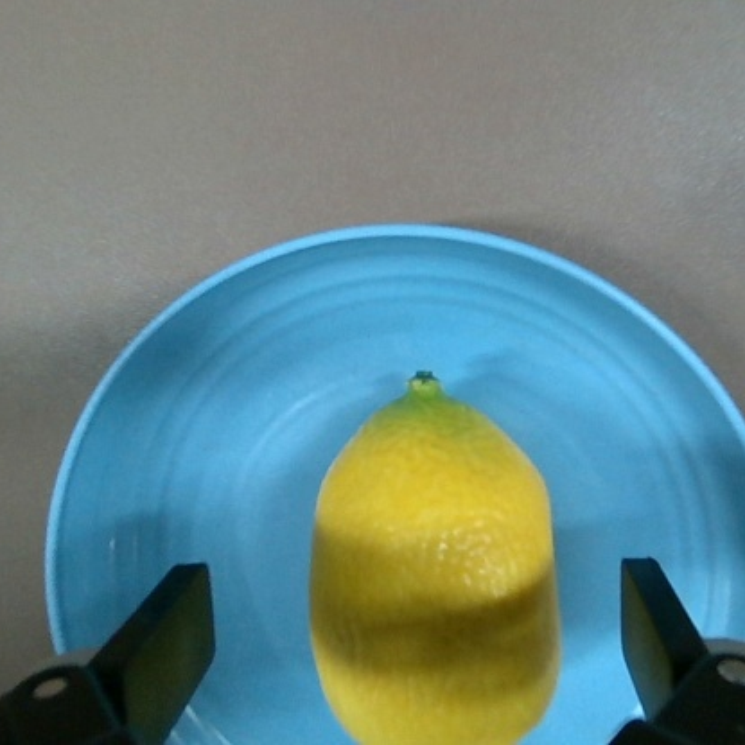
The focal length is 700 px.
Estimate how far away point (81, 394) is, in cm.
21.1
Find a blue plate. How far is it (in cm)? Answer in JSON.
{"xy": [209, 420], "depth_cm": 19.5}
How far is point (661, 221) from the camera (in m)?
0.192
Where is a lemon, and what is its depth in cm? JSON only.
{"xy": [433, 575], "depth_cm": 14.1}
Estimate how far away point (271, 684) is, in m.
0.204
